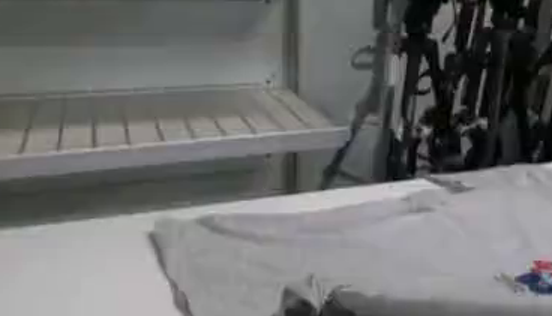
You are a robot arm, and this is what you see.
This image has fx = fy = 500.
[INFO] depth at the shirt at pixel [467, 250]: 46.3 centimeters
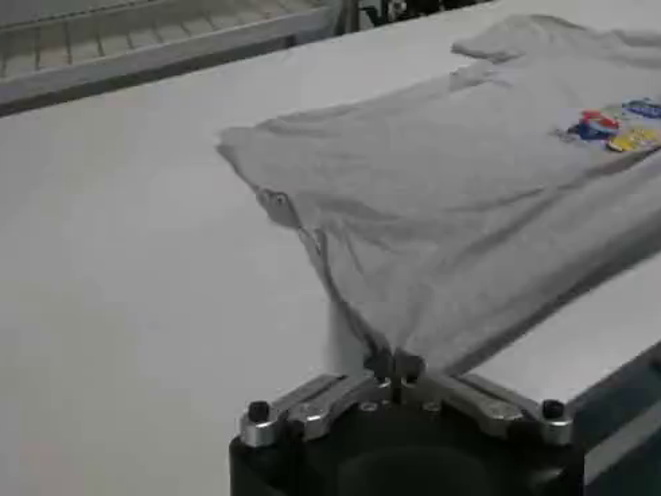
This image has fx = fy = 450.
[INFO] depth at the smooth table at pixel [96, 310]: 30.8 centimeters
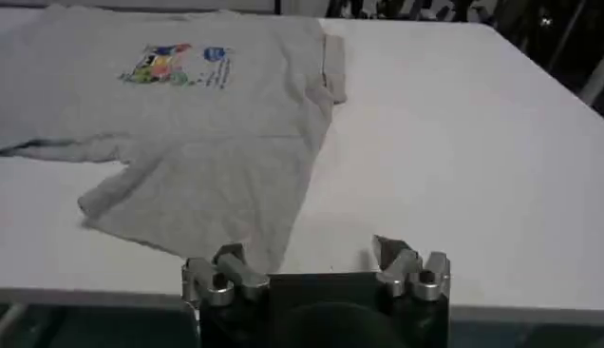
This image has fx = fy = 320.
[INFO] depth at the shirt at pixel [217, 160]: 31.9 centimeters
